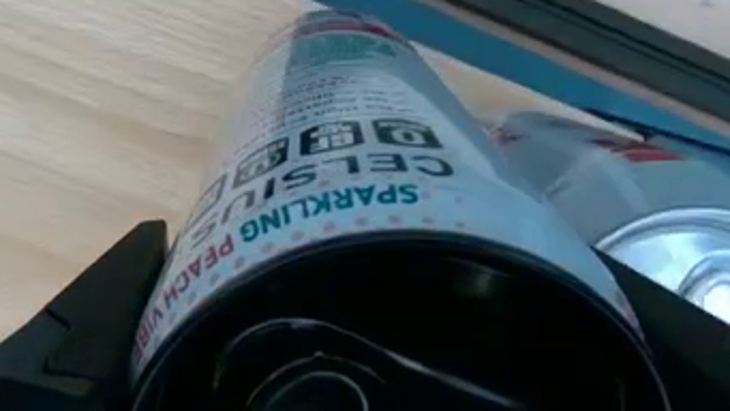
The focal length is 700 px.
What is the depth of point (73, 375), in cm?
6.1
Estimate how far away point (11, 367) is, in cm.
6.3
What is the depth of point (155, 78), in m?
0.237
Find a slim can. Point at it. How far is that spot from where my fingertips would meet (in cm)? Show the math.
Where the fingertips would meet: at (376, 274), depth ≈ 10.9 cm
Slim can: at (390, 343), depth ≈ 6.4 cm
Ahead = object depth − fingertip depth = 6.4 − 10.9 = -4.5 cm
Right of the fingertips ≈ -0.3 cm
Down from the fingertips ≈ -0.1 cm
Total distance = √(ahead² + right² + down²) = √((-4.5)² + (-0.3)² + (-0.1)²) = 4.5 cm
